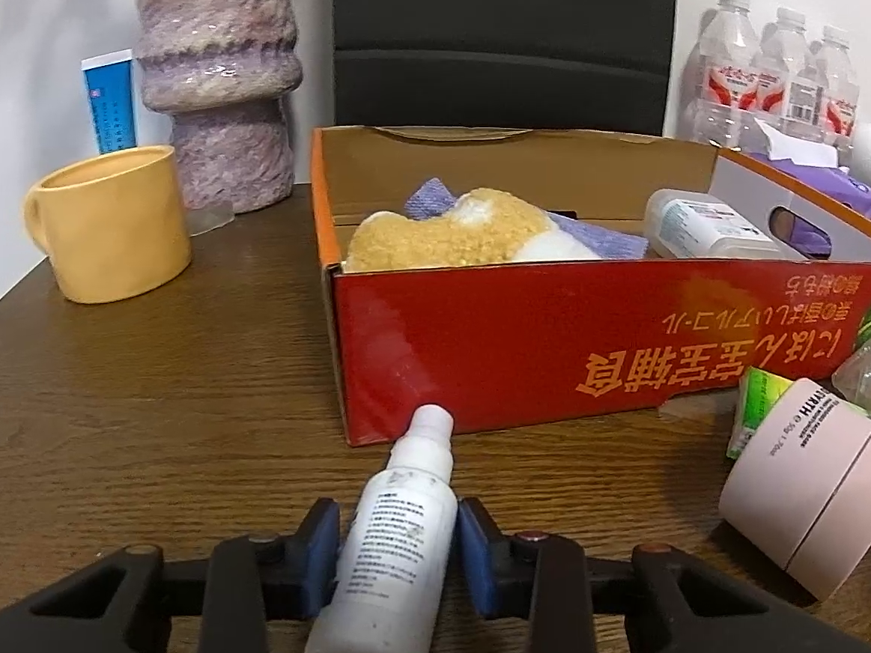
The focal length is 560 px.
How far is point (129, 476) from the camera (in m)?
0.19
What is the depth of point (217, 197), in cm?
41.7
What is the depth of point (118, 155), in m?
0.34
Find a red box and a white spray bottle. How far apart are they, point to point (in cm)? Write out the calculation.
Red box: pixel (592, 353), depth ≈ 19.4 cm
White spray bottle: pixel (394, 552), depth ≈ 13.0 cm
Gap in the image plane ≈ 8.7 cm
Depth gap = 19.4 − 13.0 = 6.4 cm
Distance = √(gap in the image plane² + depth gap²) = √(8.7² + 6.4²) = 10.8 cm
